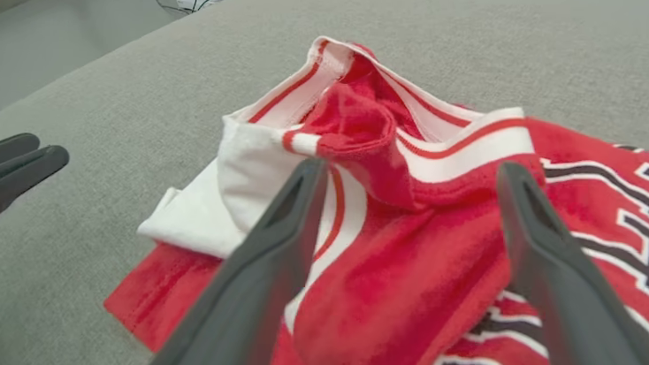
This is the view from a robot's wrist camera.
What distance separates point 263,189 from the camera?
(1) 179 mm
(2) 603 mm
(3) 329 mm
1
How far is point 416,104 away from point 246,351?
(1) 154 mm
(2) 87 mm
1
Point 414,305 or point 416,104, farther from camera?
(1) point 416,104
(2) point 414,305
1
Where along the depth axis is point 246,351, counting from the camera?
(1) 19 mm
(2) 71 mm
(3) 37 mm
2
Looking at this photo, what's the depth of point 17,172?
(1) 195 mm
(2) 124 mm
1
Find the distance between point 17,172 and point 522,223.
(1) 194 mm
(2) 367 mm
1
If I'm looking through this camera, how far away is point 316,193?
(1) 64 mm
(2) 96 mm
2
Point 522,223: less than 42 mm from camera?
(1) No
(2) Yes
1
